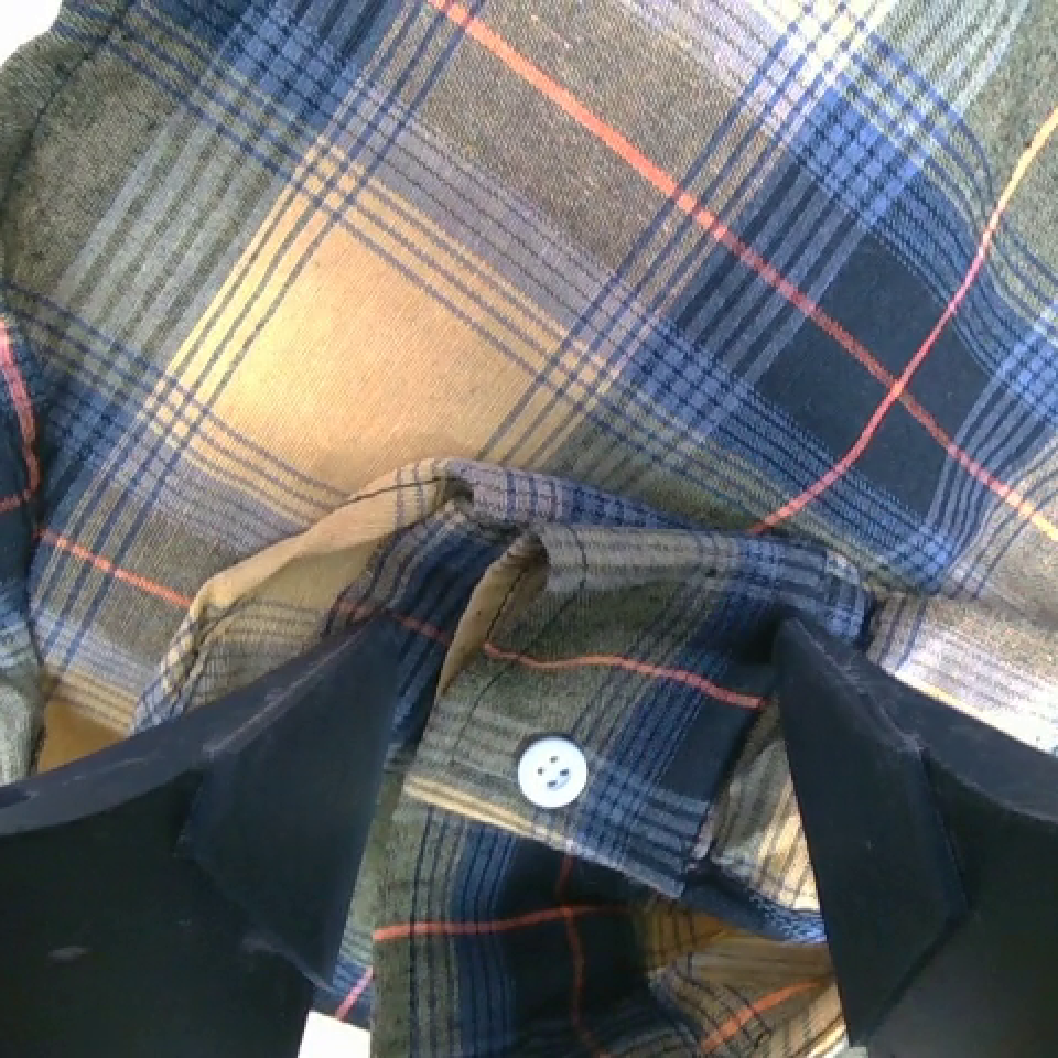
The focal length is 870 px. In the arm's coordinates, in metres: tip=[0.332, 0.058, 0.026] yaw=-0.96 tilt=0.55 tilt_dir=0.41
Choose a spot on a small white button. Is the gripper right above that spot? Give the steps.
Small white button: pixel (552, 772)
Where the gripper would land: (585, 635)
Gap right in the image ≈ -0.006 m
Gap up in the image ≈ -0.016 m
Image right, in the arm's axes = (cos(yaw), sin(yaw)) = (cos(-0.96), sin(-0.96)) = (0.574, -0.819)
Image up, in the arm's axes = (-sin(yaw), cos(yaw)) = (0.819, 0.574)
Move = gap right × image right + gap up × image up = -0.006 × (0.574, -0.819) + (-0.016) × (0.819, 0.574) = (-0.017, -0.004) m
Goal = tip + move = (0.332, 0.058) + (-0.017, -0.004) = (0.315, 0.054) m
Distance to move = √((-0.017)² + (-0.004)²) = 0.017 m
Lined up (within 0.02 m)? 0.017 < 0.02, so yes
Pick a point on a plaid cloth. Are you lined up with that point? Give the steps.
Plaid cloth: pixel (576, 340)
Where the gripper would land: (585, 635)
Gap right in the image ≈ 0.000 m
Gap up in the image ≈ 0.050 m
Image right, in the arm's axes = (cos(yaw), sin(yaw)) = (cos(-0.96), sin(-0.96)) = (0.574, -0.819)
Image up, in the arm's axes = (-sin(yaw), cos(yaw)) = (0.819, 0.574)
Move = gap right × image right + gap up × image up = 0.000 × (0.574, -0.819) + 0.050 × (0.819, 0.574) = (0.041, 0.029) m
Goal = tip + move = (0.332, 0.058) + (0.041, 0.029) = (0.373, 0.087) m
Distance to move = √(0.041² + 0.029²) = 0.050 m
Lined up (within 0.02 m)? 0.050 ≥ 0.02, so no
